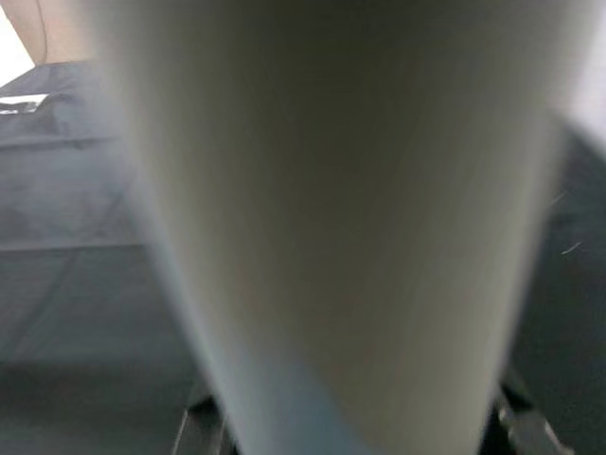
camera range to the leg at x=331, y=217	4.4 centimetres
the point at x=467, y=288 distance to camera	5.3 centimetres
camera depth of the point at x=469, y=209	4.6 centimetres
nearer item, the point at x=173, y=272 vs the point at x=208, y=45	the point at x=208, y=45
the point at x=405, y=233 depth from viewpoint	4.6 centimetres
